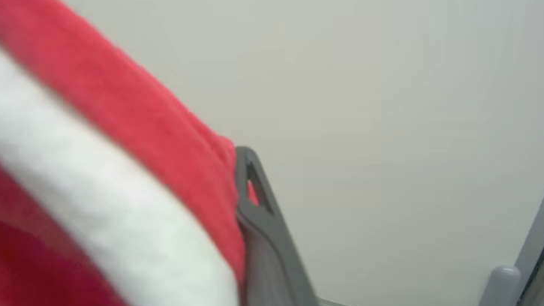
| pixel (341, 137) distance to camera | 58.0 centimeters |
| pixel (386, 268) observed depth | 65.3 centimeters |
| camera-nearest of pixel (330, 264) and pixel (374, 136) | pixel (374, 136) |
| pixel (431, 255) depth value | 62.5 centimeters |
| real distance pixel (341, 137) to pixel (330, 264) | 24.1 centimeters |
